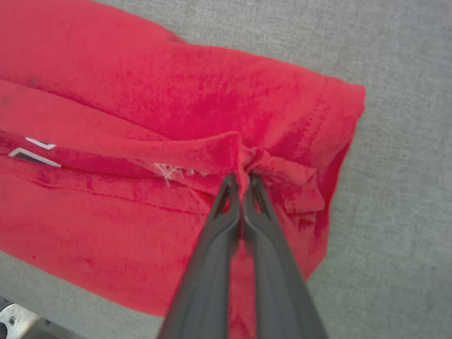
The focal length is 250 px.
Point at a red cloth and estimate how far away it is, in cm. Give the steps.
Location: (163, 112)
Endpoints: (65, 278), (147, 21)
Apparent size = √((147 − 65)² + (278 − 21)²) = 270 px
Physical size ≈ 14.7 cm
Depth = focal length × physical size ÷ apparent size = 250 × 14.7 ÷ 270 = 13.6 cm
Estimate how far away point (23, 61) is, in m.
0.138
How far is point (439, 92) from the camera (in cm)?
12.1
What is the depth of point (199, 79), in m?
0.122
